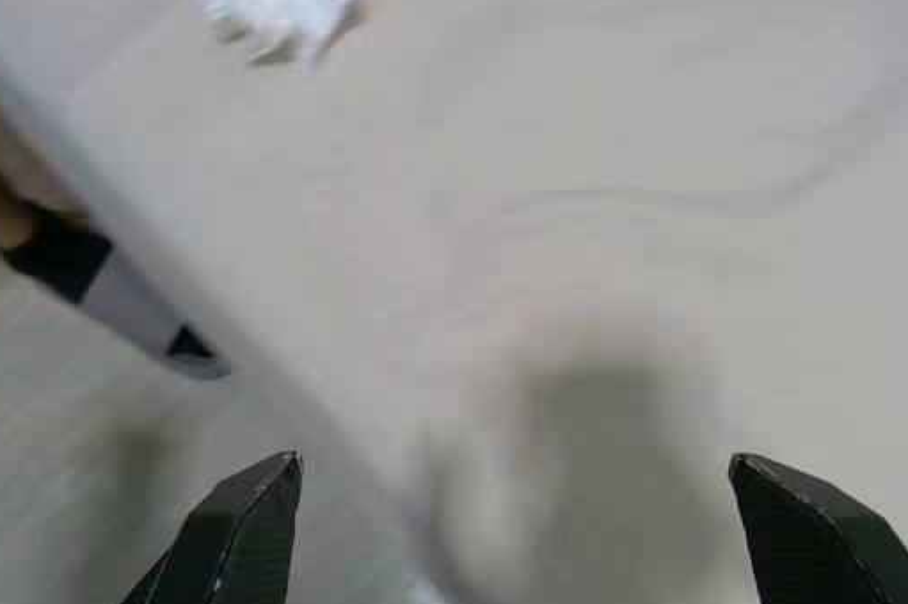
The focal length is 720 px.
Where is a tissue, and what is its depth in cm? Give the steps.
Location: (278, 2)
Endpoints: (205, 15), (356, 15)
Size in pixels = 356 - 205 = 151 px
Actual size ≈ 6.5 cm
Distance = focal length × actual size / size in pixels = 720 × 6.5 / 151 = 31.0 cm
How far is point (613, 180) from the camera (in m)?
0.26
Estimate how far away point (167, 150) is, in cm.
29.0
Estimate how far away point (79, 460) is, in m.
0.83
